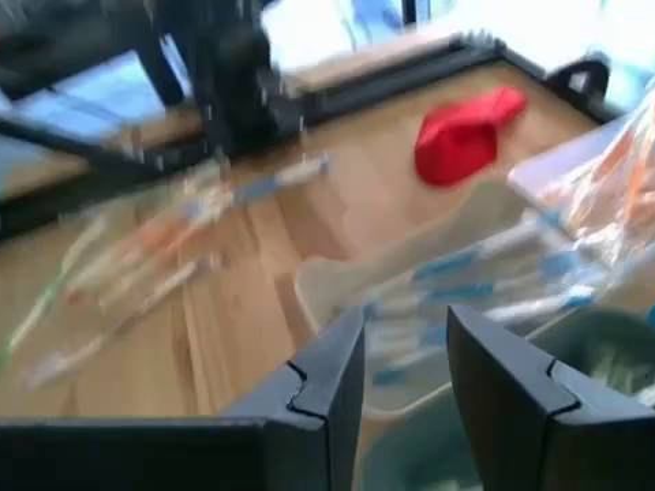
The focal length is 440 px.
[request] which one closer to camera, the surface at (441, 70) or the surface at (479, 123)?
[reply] The surface at (479, 123).
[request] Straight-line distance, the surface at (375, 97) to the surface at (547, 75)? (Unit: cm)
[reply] Roughly 22.1 cm.
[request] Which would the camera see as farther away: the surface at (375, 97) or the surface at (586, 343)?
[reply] The surface at (375, 97).
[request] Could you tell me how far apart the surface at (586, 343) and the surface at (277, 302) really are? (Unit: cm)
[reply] Roughly 26.0 cm.
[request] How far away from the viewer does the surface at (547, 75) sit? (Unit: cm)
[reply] Roughly 52.8 cm.
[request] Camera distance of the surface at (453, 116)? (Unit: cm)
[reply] Roughly 49.4 cm.
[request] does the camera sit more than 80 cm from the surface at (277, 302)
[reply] Nope.
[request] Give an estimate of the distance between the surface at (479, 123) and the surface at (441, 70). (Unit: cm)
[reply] Roughly 17.0 cm.
